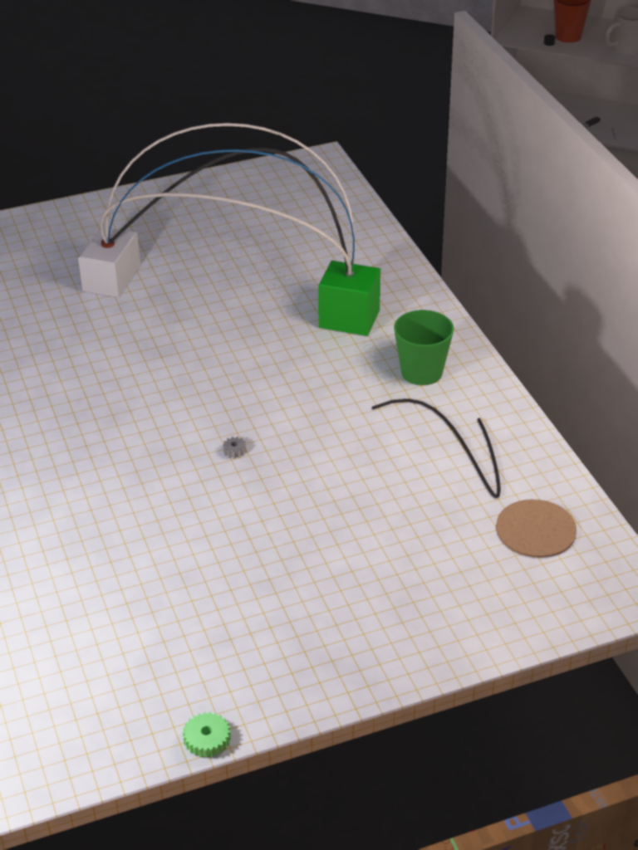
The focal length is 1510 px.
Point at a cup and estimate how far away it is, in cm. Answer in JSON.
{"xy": [423, 345], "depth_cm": 209.6}
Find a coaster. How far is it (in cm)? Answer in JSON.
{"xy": [536, 528], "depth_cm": 193.2}
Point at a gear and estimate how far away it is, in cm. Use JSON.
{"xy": [234, 447], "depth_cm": 204.2}
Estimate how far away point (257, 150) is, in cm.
218.1
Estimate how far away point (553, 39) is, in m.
3.47
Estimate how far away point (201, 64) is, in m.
4.33
